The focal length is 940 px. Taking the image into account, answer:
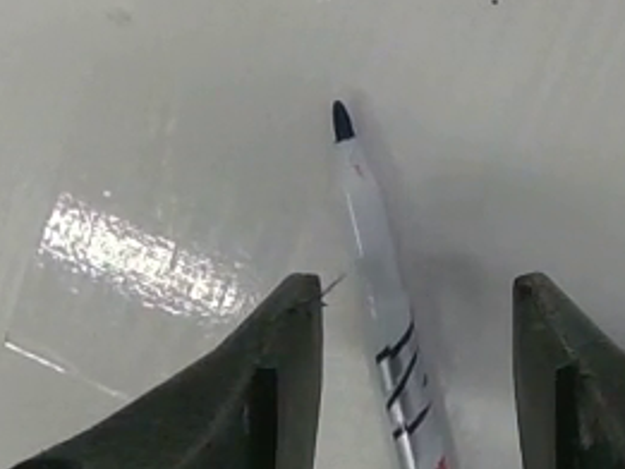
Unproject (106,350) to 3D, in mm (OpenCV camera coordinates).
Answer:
(-40, 23, 192)

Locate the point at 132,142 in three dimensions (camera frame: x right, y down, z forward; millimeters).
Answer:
(-33, -17, 180)

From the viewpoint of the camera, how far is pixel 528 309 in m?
0.127

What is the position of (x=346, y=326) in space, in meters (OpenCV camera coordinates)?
(0.007, 0.017, 0.177)

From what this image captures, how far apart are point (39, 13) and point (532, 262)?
102 mm

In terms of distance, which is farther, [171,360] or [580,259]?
[171,360]

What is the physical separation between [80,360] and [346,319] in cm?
5.5

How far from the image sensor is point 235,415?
0.092 m

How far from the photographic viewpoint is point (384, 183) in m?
0.169

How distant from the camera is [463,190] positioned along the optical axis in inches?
6.53

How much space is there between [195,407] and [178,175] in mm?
91

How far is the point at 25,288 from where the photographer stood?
19.3cm

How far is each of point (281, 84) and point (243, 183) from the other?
0.020m

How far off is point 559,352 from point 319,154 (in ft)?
0.252

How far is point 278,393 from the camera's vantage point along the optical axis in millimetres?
106

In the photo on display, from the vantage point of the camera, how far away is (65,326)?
0.193 m

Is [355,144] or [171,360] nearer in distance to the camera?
[355,144]

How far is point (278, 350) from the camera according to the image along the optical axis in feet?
0.362

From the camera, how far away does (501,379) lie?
172mm

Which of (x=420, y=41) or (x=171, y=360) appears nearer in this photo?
(x=420, y=41)
